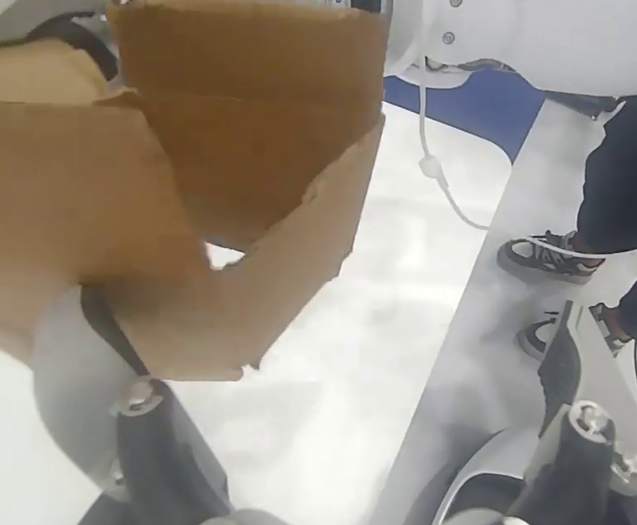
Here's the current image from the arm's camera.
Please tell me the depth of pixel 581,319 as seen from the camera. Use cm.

The camera is 10.5 centimetres from pixel 581,319.

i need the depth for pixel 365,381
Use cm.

Around 36.5 centimetres.

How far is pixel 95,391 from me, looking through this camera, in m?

Around 0.085 metres.

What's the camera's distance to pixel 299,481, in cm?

Looks like 32.0 centimetres.

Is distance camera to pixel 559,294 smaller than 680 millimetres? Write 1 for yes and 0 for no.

0

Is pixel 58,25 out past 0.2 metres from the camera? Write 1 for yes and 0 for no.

0

